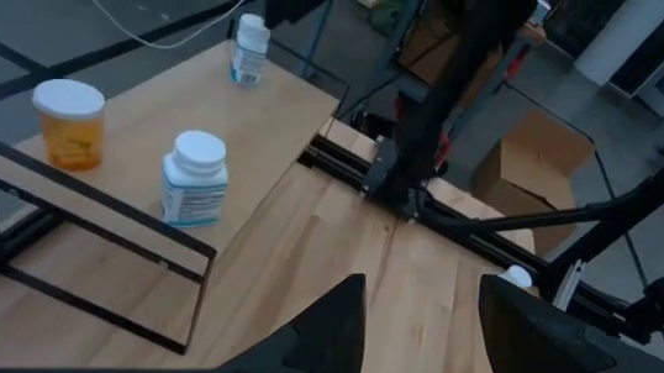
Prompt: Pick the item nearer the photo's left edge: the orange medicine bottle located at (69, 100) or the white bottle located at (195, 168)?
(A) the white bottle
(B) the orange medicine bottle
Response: B

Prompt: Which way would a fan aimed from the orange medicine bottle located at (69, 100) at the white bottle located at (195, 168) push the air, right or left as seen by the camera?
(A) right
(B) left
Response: A

